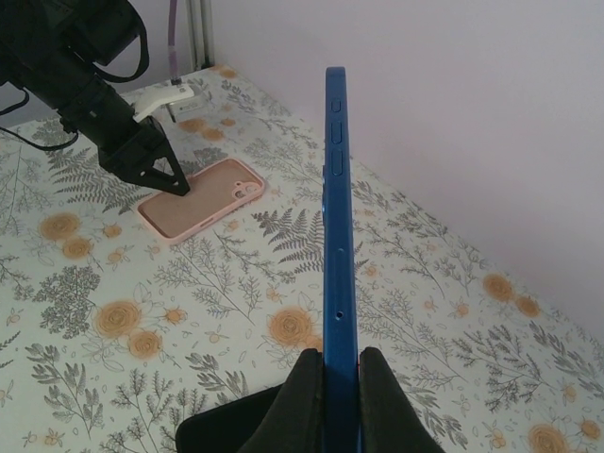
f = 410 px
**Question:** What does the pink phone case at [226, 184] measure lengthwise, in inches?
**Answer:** My estimate is 6.2in.

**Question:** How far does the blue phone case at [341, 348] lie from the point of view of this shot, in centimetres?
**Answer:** Roughly 8.6cm from the viewpoint.

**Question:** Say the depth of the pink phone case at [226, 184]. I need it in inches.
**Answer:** Around 21.3in.

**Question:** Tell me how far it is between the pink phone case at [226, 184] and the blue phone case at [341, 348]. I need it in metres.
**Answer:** That's roughly 0.488m.

